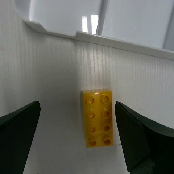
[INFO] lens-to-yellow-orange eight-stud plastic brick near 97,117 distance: 15.5 centimeters
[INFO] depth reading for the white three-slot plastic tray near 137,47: 14.1 centimeters
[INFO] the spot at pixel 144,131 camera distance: 8.0 centimeters
